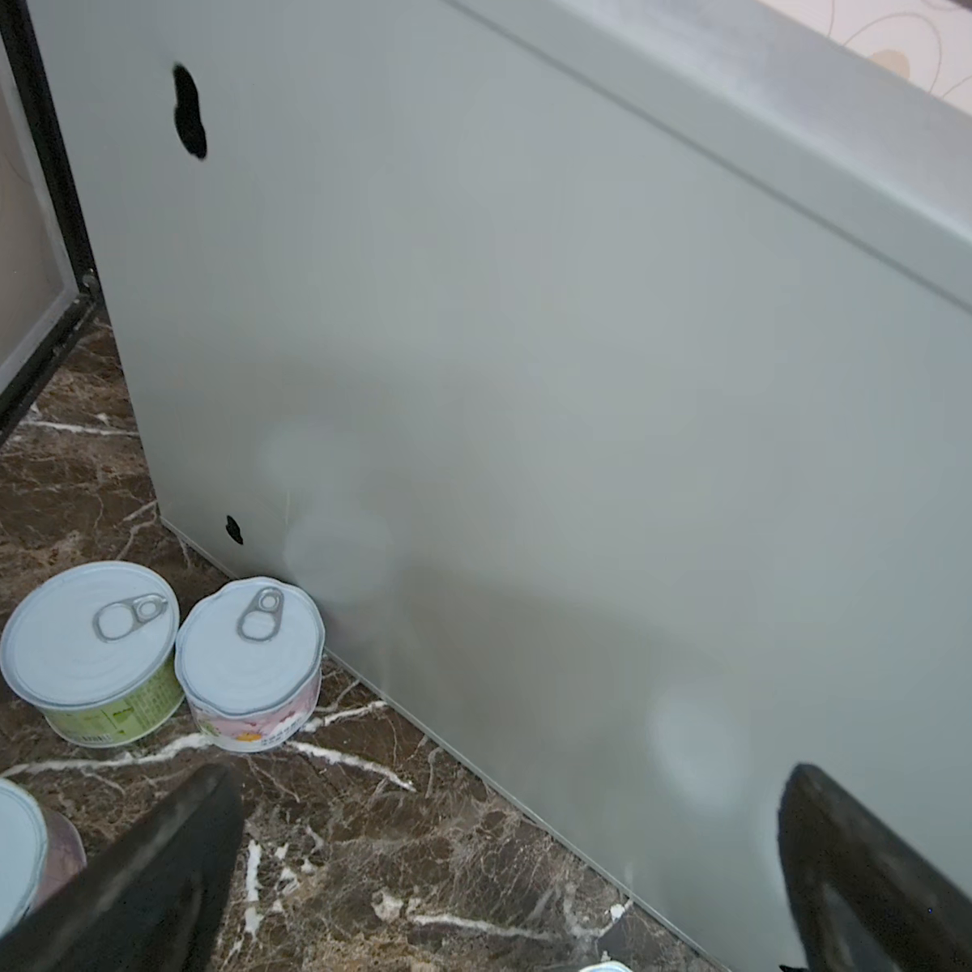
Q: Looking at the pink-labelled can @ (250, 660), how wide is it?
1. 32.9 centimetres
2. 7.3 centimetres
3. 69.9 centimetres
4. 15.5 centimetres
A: 2
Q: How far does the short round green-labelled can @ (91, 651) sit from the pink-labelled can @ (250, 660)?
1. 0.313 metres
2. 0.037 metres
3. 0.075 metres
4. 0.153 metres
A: 3
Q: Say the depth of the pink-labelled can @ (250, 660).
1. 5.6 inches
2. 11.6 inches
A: 2
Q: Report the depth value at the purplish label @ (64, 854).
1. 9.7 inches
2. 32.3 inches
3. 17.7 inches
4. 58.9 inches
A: 1
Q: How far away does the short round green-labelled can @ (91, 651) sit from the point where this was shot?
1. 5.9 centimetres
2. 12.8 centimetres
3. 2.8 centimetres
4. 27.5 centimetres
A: 4
